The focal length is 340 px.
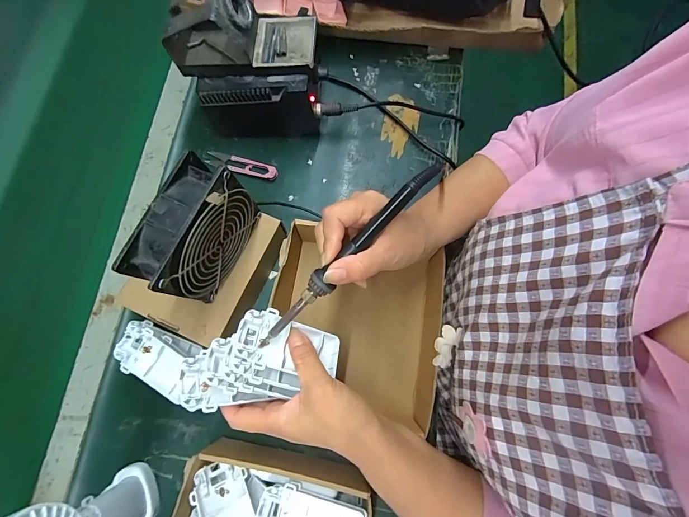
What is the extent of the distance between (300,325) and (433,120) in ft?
1.17

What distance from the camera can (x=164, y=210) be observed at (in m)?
0.28

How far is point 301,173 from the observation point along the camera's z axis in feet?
1.58

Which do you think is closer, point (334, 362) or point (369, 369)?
point (334, 362)

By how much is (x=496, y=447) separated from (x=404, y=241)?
0.17 metres

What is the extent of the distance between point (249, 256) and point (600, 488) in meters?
0.35

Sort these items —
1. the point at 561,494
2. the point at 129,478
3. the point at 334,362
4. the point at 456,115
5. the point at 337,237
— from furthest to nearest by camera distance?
the point at 456,115
the point at 129,478
the point at 334,362
the point at 337,237
the point at 561,494

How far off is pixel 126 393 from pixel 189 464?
0.472 ft

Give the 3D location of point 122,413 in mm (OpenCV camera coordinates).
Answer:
(-262, 182, 406)

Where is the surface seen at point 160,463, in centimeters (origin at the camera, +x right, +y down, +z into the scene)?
(-21.0, 23.4, 39.3)

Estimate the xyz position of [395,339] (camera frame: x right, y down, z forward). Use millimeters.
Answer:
(63, 100, 422)

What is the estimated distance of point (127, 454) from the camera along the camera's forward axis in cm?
39.3

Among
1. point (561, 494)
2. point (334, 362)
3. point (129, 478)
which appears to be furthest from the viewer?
point (129, 478)

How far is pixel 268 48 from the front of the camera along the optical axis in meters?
0.41

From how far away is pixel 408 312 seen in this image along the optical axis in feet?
1.39

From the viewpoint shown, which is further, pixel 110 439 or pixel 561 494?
pixel 110 439

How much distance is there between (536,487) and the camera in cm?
21.7

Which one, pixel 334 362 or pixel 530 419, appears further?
pixel 334 362

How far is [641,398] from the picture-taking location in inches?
7.00

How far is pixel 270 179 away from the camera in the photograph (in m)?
0.47

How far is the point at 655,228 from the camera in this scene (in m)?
0.20

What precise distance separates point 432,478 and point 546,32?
0.57 meters

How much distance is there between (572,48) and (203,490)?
187.4 cm
